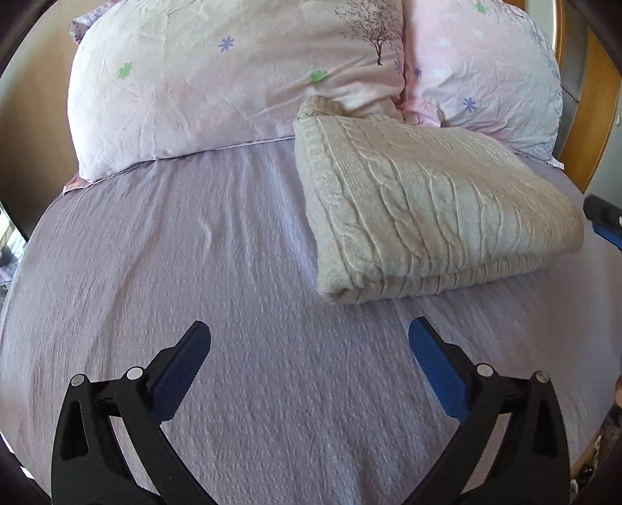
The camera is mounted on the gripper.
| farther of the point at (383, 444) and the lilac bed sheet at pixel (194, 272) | the lilac bed sheet at pixel (194, 272) |
